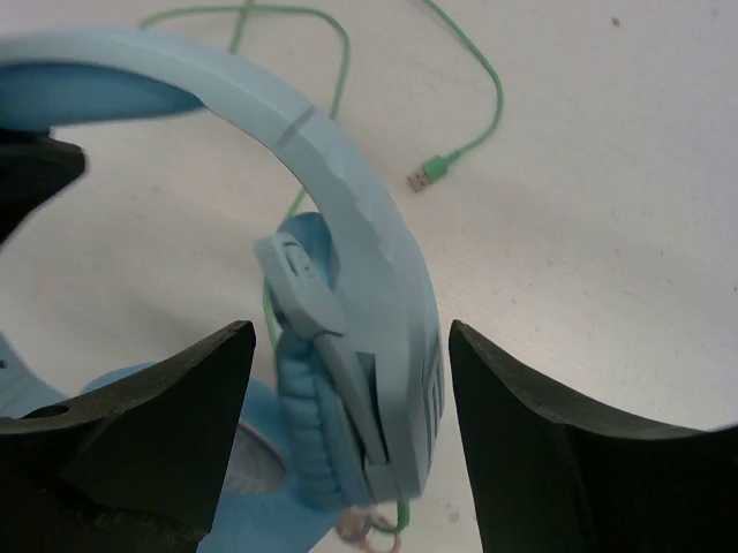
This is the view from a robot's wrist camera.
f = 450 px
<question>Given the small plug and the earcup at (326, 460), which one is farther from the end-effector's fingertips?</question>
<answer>The small plug</answer>
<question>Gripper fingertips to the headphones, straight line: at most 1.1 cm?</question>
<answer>No</answer>
